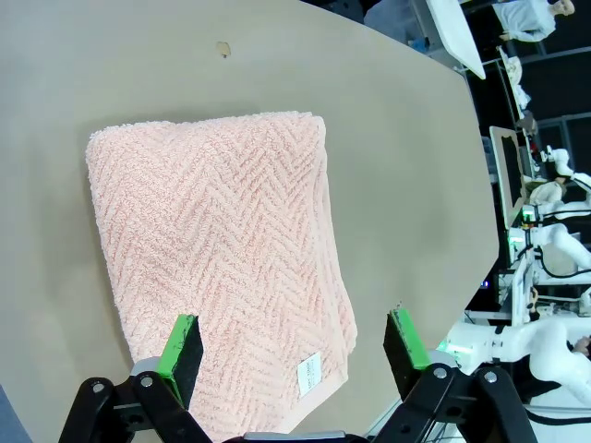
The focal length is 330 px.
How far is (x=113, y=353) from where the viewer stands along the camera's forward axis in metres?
0.206

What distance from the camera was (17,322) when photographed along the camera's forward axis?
6.26 inches

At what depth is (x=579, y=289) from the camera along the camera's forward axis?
137.63 inches

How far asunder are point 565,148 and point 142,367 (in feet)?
16.759

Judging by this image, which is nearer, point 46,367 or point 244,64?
point 46,367

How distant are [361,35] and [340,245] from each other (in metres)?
0.347

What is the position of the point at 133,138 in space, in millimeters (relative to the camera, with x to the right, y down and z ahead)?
(-107, -58, 199)

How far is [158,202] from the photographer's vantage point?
207mm

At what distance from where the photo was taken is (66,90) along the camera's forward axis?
190 millimetres

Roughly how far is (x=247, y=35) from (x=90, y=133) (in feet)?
0.653

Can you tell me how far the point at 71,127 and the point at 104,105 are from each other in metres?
0.032

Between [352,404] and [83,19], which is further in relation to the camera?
[352,404]

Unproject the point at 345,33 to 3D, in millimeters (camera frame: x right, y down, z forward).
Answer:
(77, -290, 442)

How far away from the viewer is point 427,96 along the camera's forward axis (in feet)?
2.069

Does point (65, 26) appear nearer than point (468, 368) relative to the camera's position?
Yes

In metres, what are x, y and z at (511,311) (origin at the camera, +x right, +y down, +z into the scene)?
(1.430, 0.562, 1.845)

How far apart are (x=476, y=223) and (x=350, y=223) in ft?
1.849

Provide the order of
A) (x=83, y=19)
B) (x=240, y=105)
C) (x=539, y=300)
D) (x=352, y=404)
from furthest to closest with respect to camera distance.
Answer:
(x=539, y=300) → (x=352, y=404) → (x=240, y=105) → (x=83, y=19)

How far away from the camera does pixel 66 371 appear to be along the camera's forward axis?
7.05 inches

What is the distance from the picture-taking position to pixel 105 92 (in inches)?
8.39

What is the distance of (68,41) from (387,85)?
471 mm

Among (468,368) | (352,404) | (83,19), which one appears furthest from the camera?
(468,368)

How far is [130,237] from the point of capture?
198 millimetres
